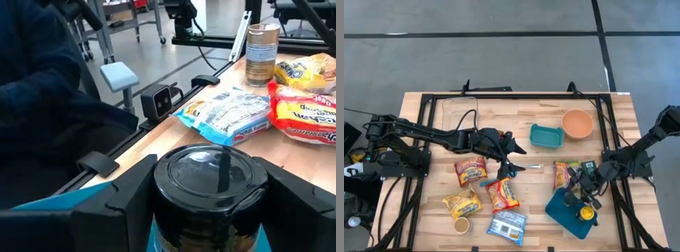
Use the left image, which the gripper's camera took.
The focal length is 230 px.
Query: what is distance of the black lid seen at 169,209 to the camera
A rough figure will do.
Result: Approximately 8 centimetres
